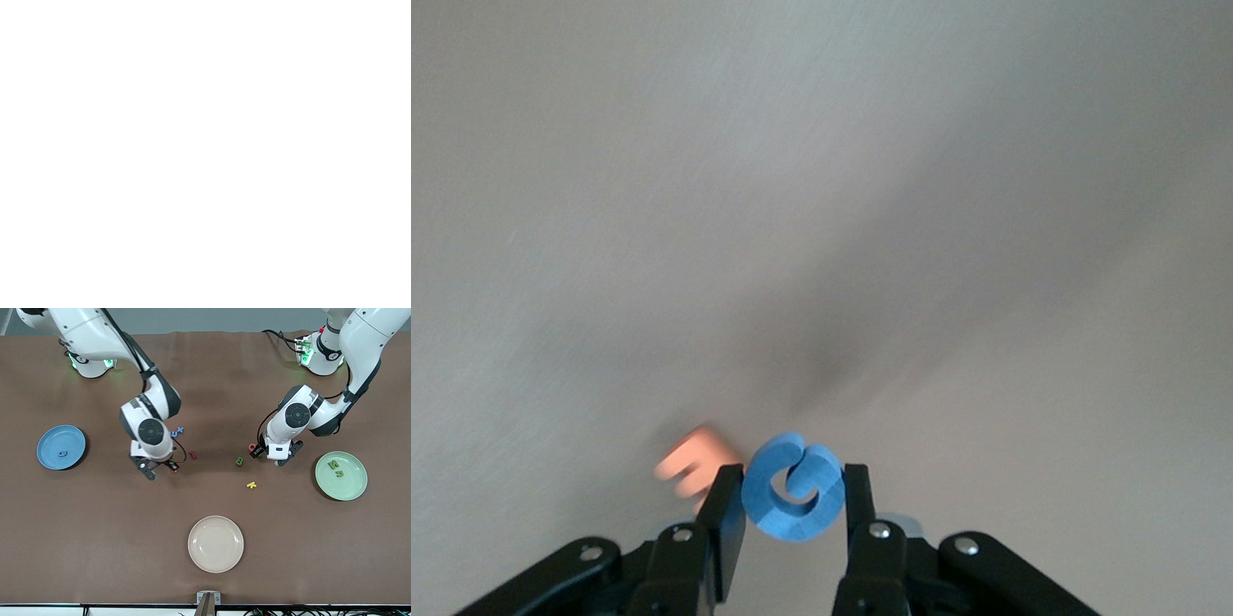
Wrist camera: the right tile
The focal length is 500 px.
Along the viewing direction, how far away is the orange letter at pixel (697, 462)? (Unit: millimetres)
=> 196 mm
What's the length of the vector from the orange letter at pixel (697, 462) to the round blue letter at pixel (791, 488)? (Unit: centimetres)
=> 6.6 cm
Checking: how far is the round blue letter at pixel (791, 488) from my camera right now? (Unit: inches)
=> 5.7 in
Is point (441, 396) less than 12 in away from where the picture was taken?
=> yes
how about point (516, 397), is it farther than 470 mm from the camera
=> no
